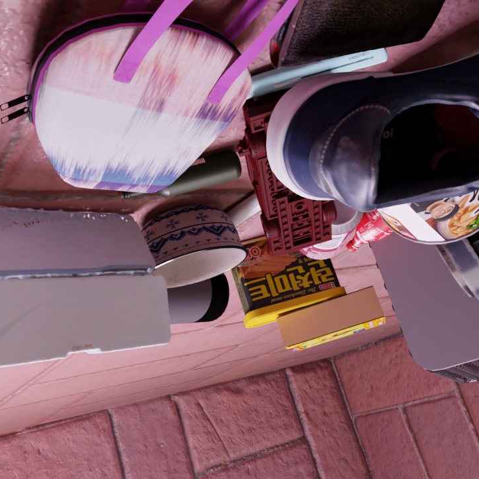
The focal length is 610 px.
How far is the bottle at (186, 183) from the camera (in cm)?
51.7
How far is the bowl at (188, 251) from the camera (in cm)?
63.1
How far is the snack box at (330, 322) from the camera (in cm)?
79.3
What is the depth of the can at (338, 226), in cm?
68.9
